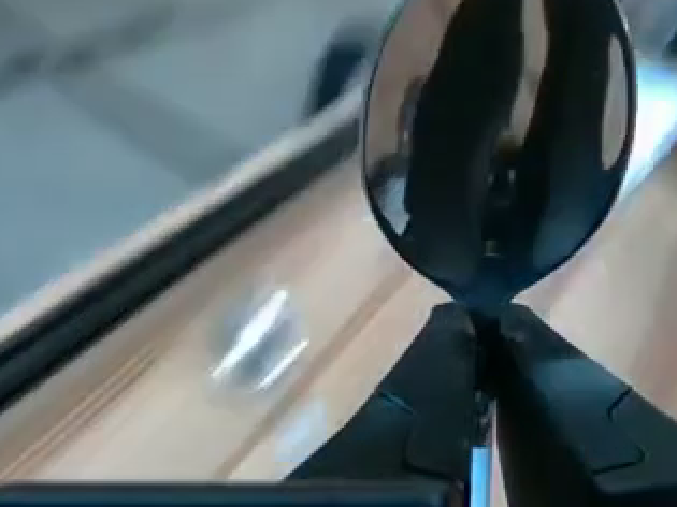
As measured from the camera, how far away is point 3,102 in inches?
74.88

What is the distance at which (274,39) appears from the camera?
2.423 meters

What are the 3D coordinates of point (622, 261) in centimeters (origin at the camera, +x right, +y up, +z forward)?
(20.2, -0.6, 47.7)

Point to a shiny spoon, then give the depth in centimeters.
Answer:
[501,110], 9.1 centimeters

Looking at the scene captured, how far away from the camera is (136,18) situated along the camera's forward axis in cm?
234.0

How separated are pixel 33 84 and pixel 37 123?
18.3 cm

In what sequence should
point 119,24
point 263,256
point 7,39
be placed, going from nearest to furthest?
point 263,256, point 7,39, point 119,24

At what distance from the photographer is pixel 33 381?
32.8 cm

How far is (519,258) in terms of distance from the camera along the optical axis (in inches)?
3.75

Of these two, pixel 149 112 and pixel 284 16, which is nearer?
pixel 149 112

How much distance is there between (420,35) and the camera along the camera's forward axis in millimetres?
91

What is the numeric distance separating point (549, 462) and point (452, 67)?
5.1 centimetres

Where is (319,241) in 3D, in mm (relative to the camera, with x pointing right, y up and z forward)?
(-10, 8, 430)

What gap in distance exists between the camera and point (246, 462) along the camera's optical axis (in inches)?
12.61

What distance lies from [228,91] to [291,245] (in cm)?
182.0

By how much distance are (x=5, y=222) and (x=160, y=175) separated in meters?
0.371

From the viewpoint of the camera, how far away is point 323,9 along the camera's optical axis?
264.8cm

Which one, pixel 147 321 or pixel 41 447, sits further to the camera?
pixel 147 321
